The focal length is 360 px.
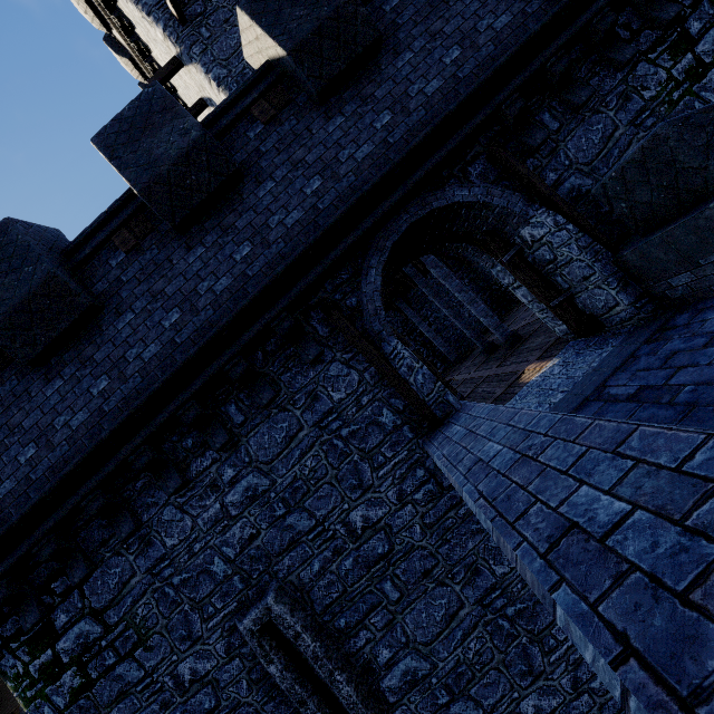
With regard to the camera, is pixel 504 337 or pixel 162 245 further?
pixel 504 337

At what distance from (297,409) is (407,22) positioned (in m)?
6.44

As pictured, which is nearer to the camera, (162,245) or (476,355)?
(162,245)

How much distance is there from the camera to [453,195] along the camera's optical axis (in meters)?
5.80

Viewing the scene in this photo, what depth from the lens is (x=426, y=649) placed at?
5277 millimetres

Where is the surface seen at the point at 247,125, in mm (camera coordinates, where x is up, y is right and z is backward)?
(3716, -1764, -5730)

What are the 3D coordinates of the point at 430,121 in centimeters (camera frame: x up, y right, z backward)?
(366, 113, -553)

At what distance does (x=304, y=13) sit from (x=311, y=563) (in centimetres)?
825

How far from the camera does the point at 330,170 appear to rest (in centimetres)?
557

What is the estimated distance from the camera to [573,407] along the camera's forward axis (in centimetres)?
493

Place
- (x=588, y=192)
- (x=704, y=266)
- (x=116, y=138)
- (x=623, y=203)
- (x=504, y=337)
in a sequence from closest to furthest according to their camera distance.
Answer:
(x=704, y=266)
(x=623, y=203)
(x=116, y=138)
(x=588, y=192)
(x=504, y=337)

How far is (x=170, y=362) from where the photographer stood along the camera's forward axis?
17.9 feet

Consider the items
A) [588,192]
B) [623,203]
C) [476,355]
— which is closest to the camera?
[623,203]

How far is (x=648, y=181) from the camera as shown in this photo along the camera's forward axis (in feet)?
14.4

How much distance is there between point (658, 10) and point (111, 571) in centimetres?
1268

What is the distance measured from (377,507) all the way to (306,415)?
1.80 meters

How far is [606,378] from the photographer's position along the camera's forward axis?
4918mm

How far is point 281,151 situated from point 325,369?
3532 millimetres

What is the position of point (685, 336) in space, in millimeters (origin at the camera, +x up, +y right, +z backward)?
(246, 3922, -4262)

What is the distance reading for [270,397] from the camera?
559cm

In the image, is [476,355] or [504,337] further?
[476,355]

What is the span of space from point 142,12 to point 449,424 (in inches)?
663

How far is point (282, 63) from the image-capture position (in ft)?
18.2
